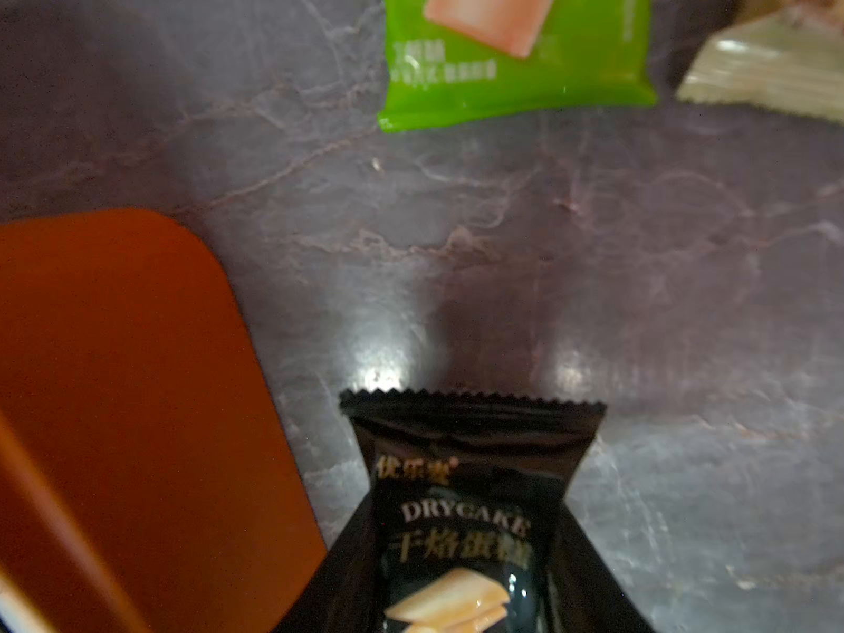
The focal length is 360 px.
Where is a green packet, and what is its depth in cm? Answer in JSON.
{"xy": [542, 54], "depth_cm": 6.1}
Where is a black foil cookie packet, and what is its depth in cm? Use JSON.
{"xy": [461, 550], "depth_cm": 7.9}
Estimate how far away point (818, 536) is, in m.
0.116
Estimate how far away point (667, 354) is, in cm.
9.6
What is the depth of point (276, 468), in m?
0.109
